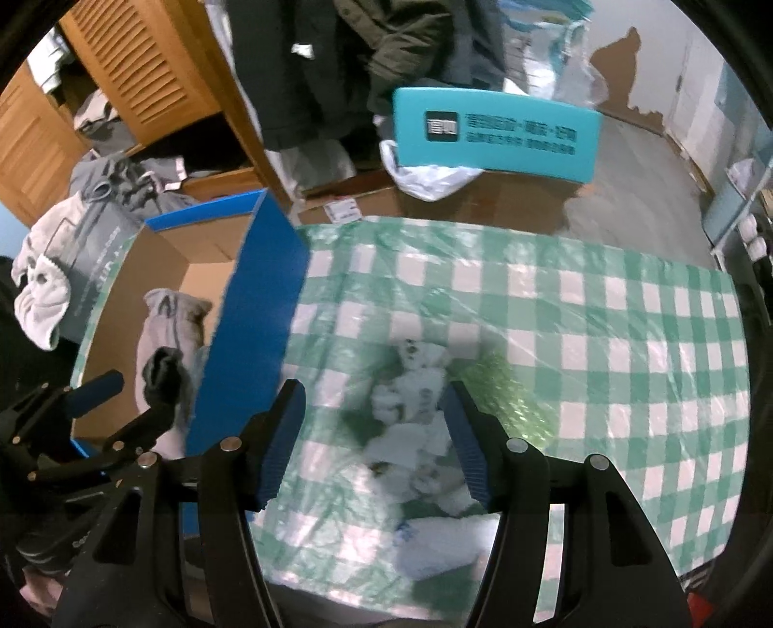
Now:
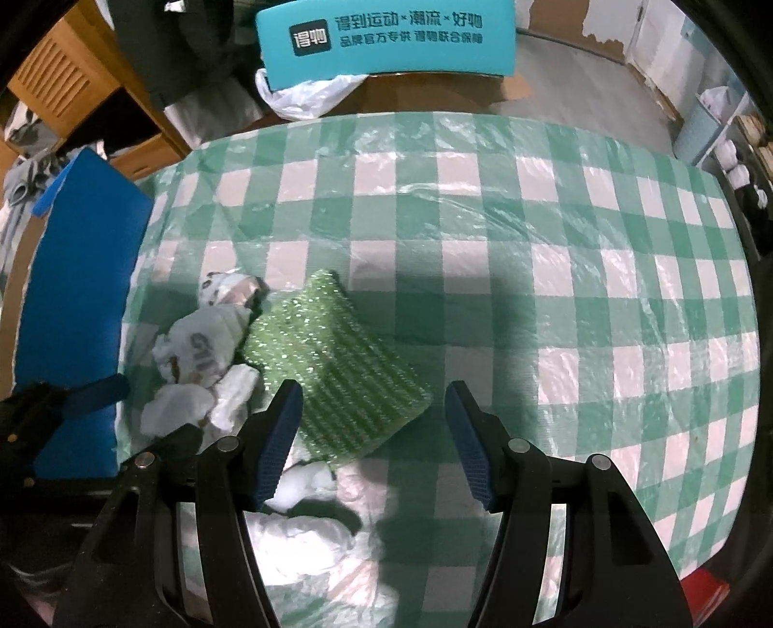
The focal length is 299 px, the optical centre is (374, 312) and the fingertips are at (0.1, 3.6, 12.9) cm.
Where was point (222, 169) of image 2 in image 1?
[398, 249]
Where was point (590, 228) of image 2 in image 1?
[642, 327]
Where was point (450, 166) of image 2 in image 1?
[567, 281]
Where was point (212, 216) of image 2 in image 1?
[395, 289]
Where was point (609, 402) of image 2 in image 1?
[646, 437]
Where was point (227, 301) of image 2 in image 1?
[437, 365]
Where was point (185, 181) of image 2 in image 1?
[359, 249]
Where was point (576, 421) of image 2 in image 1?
[627, 448]
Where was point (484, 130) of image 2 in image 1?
[588, 255]
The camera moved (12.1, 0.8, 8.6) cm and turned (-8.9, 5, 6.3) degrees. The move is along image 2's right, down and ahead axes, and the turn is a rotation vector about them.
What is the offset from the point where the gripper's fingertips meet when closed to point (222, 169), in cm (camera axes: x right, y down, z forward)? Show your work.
In image 1: (398, 249)
Lens distortion: too large to triangulate
Estimated depth ≈ 21.5 cm
Right of the camera ≈ -13.2 cm
Down from the camera ≈ -12.5 cm
Offset = (right, down, depth) - fingertips = (-13.2, -12.5, 21.5) - (0.1, 3.6, 12.9) = (-13.3, -16.1, 8.6) cm
If I closed now, would that point be between the fingertips? no
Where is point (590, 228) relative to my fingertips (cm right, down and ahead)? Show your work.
In image 1: (642, 327)
Lens distortion: too large to triangulate
Estimated depth ≈ 16.9 cm
Right of the camera ≈ 15.7 cm
Down from the camera ≈ -6.1 cm
Offset = (right, down, depth) - fingertips = (15.7, -6.1, 16.9) - (0.1, 3.6, 12.9) = (15.6, -9.7, 4.0) cm
If I closed now, would that point be between the fingertips? no
